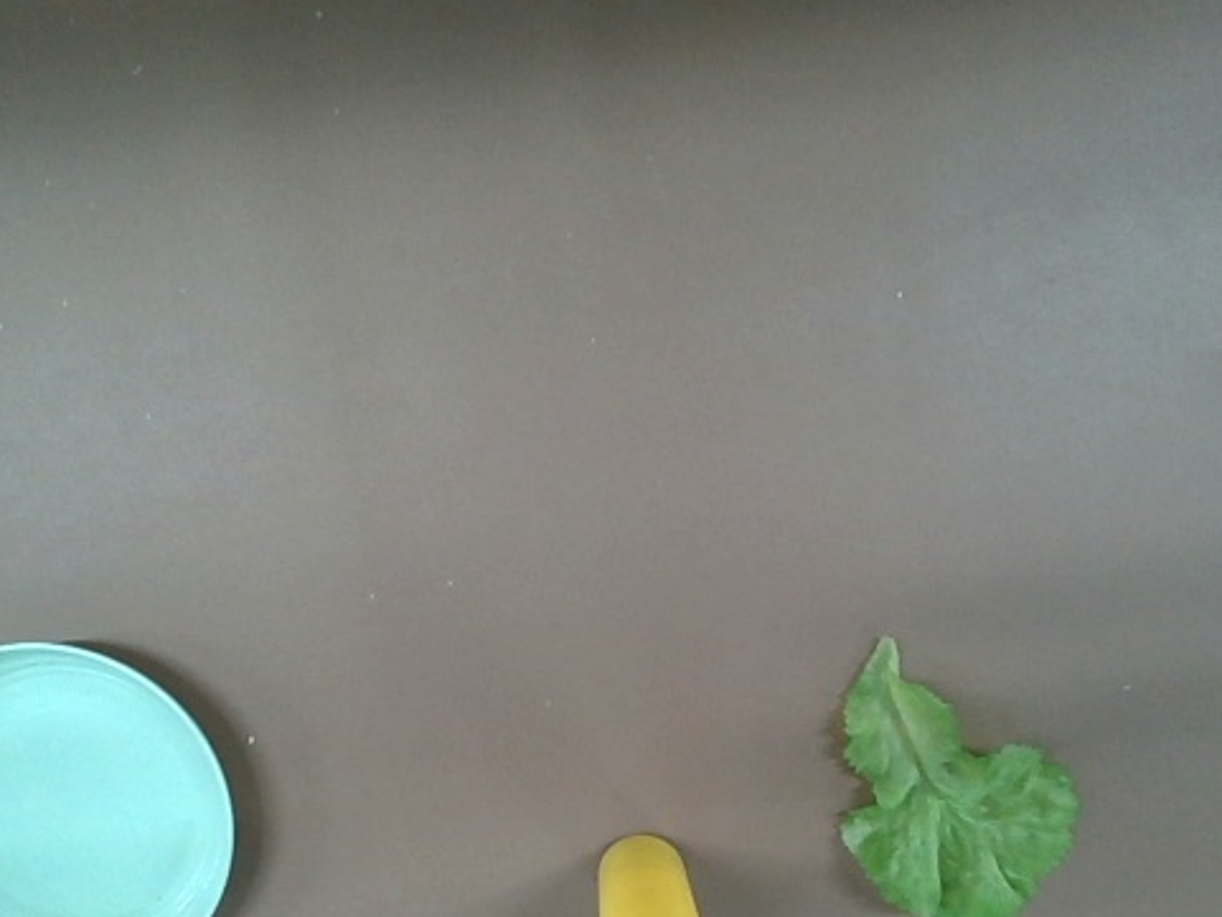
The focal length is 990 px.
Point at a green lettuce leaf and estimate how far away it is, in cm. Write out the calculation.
Location: (961, 831)
Edges: (846, 737), (1038, 882)
Size in pixels = √((1038 − 846)² + (882 − 737)²) = 241 px
Actual size ≈ 13.7 cm
Distance = focal length × actual size ÷ size in pixels = 990 × 13.7 ÷ 241 = 56.3 cm
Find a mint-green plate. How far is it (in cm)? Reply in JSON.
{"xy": [47, 793], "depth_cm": 54.0}
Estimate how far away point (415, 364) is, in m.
0.511
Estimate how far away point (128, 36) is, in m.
0.490
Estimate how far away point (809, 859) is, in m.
0.547
